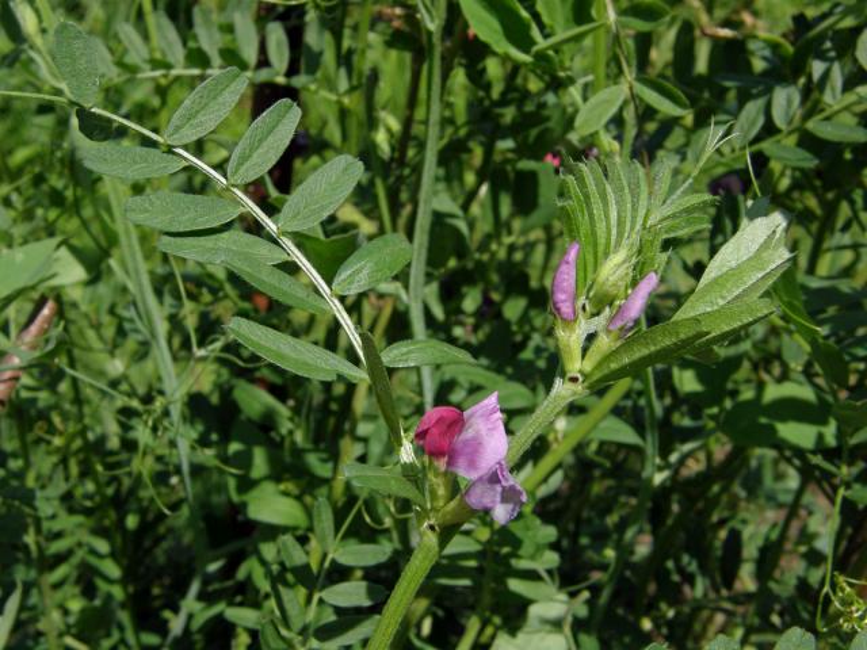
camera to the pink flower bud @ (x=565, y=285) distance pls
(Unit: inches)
11.5 inches

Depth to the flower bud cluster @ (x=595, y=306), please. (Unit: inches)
11.7 inches

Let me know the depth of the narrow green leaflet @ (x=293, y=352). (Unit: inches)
12.7 inches

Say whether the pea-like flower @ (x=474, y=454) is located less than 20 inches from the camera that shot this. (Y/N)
Y

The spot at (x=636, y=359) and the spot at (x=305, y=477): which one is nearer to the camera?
The spot at (x=636, y=359)

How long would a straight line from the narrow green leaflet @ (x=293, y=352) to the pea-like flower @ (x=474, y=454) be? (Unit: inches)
1.9 inches

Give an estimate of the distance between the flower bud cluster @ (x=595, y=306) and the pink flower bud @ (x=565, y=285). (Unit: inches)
0.3 inches

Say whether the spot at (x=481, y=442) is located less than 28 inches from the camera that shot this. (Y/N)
Y

